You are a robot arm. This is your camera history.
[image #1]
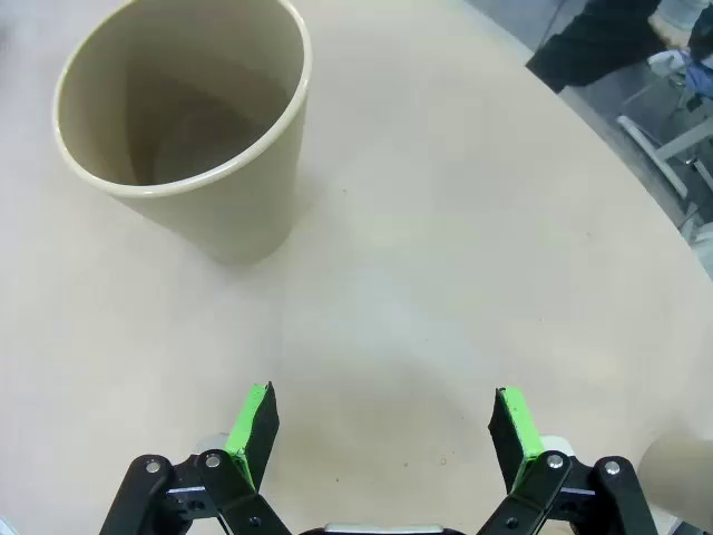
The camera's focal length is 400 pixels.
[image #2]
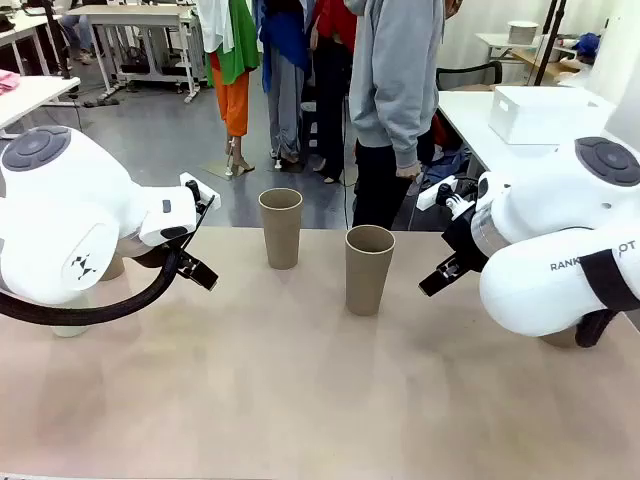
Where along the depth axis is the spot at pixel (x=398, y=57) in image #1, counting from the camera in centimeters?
29.0 cm
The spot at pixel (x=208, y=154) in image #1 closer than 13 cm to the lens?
no
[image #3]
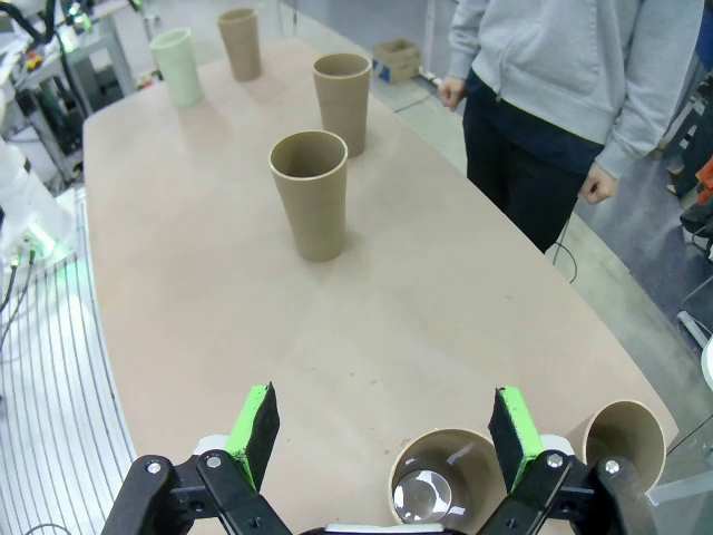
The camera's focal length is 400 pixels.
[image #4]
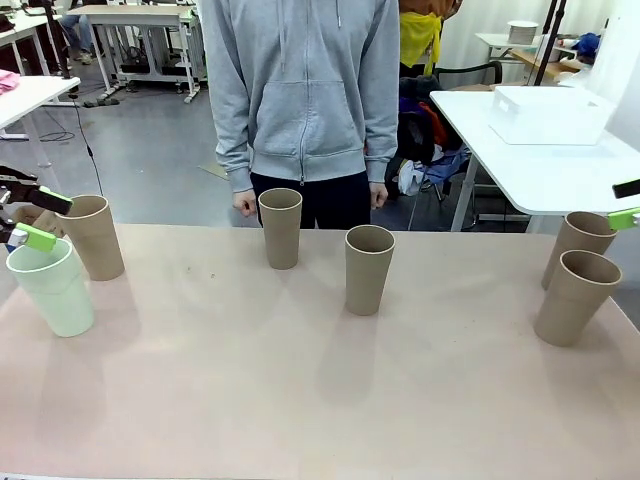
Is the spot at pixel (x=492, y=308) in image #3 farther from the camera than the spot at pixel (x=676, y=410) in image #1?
yes
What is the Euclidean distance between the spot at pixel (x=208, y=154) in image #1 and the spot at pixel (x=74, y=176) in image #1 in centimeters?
11.3 cm
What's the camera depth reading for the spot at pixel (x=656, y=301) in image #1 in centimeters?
29.5 cm
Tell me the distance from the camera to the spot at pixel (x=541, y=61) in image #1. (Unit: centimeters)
89.6 cm
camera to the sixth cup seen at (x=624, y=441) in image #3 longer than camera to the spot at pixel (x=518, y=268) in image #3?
no
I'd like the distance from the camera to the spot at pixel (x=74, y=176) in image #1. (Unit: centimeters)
24.6 cm
